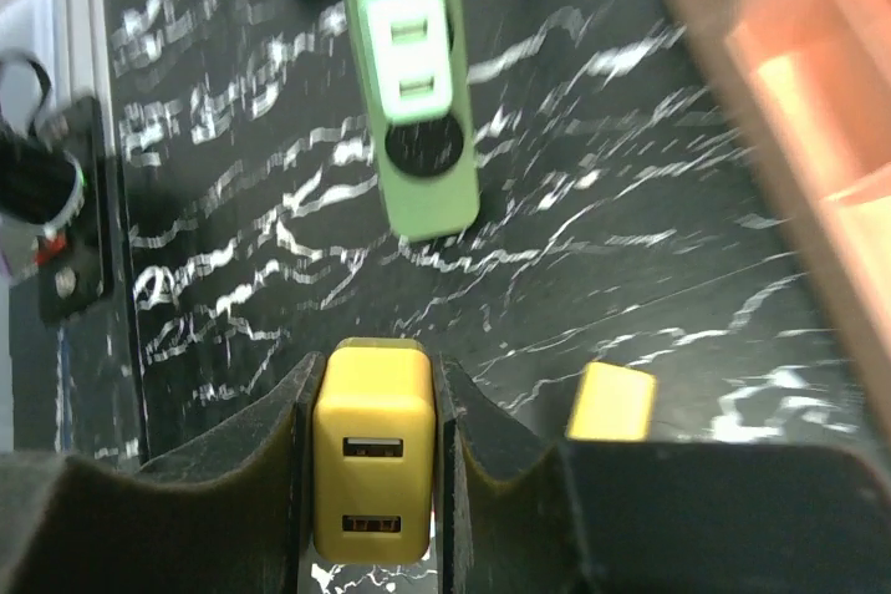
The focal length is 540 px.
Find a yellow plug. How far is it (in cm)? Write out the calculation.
Pixel: (372, 470)
Opposite edges: (375, 343), (375, 563)
Size in pixels = 563 - 343 = 220 px
Physical size ≈ 4.8 cm
Distance = focal length * physical size / size in pixels = 540 * 4.8 / 220 = 11.8 cm
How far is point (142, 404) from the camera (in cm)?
35.3
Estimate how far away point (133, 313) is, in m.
0.378
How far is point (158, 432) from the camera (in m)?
0.342
